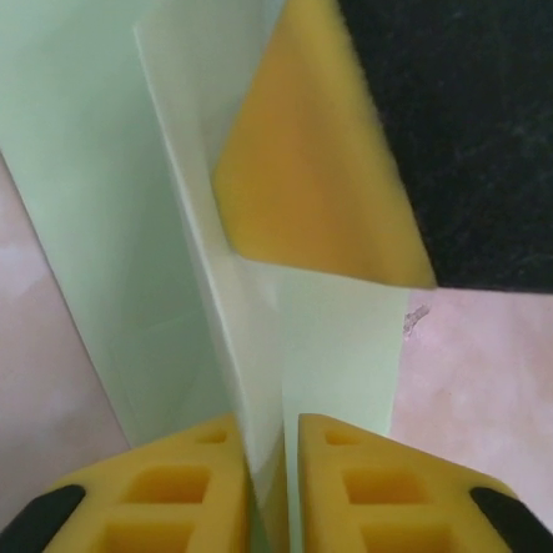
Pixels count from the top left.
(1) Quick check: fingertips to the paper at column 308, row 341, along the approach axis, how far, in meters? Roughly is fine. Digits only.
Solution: 0.02
